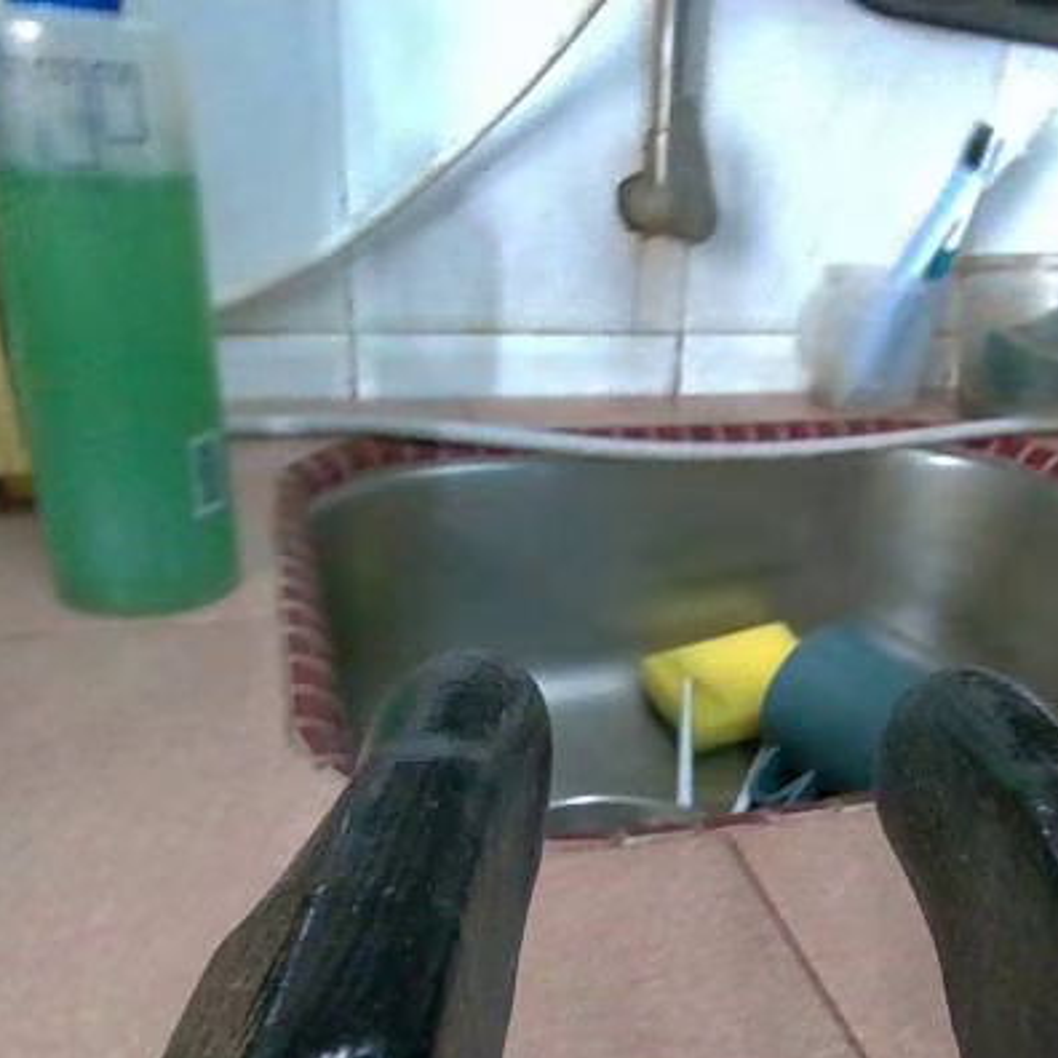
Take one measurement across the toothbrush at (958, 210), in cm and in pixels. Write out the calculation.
Real span ≈ 22.0 cm
Edges: (862, 404), (1026, 76)
Span in pixels = √((1026 − 862)² + (404 − 76)²) = 367 px
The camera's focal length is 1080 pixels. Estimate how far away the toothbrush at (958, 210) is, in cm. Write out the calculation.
Distance = focal length × real span / span in pixels = 1080 × 22.0 / 367 = 64.7 cm
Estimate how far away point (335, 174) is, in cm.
53.5
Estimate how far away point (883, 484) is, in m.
0.615
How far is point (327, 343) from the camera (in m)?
0.570
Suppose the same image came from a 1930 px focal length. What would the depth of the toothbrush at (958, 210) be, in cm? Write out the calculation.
Distance = focal length × real span / span in pixels = 1930 × 22.0 / 367 = 115.7 cm
